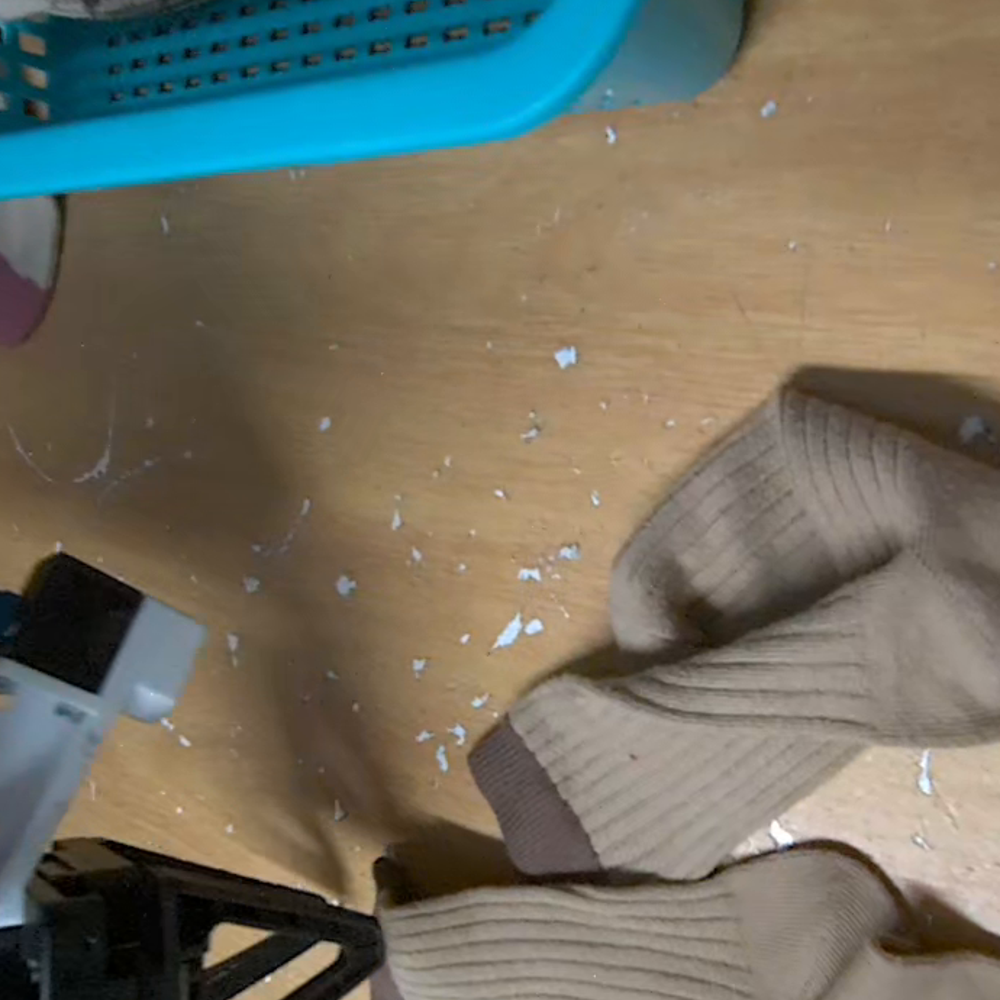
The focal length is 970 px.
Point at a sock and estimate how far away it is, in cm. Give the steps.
Location: (868, 596)
Edge pixels: (701, 460), (841, 767)
Apparent size = √((841 - 701)² + (767 - 460)²) = 337 px
Real size ≈ 8.4 cm
Depth = focal length · real size / apparent size = 970 · 8.4 / 337 = 24.2 cm
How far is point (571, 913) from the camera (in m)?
0.300
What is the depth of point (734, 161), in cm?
24.9
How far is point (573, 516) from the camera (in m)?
0.287
